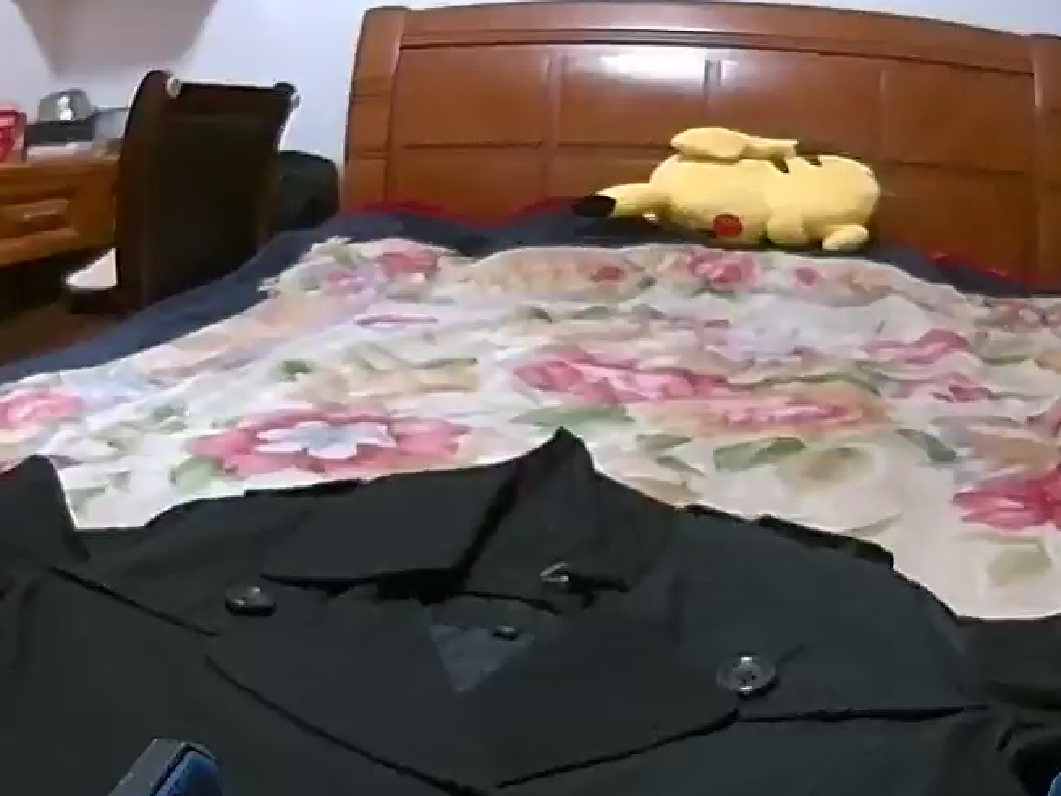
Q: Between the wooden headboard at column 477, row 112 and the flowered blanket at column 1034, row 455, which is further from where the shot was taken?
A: The wooden headboard is further.
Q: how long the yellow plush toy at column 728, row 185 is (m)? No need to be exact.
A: Somewhere around 0.4 meters.
